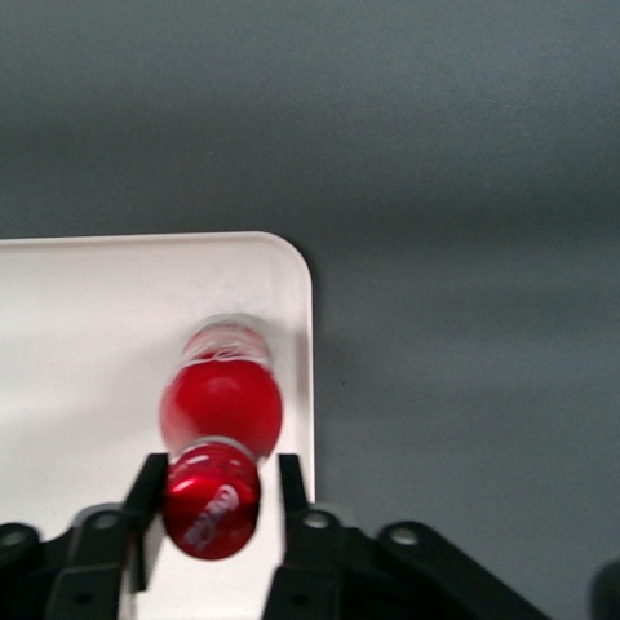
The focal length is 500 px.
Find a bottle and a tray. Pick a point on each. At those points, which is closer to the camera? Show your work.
Bottle: pixel (221, 406), depth: about 17.2 cm
Tray: pixel (0, 368), depth: about 31.5 cm
Compare the depths: 17.2 < 31.5
Closer to the camera: bottle
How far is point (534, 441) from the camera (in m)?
0.33
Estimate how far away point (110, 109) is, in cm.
30.2
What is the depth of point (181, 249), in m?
0.31
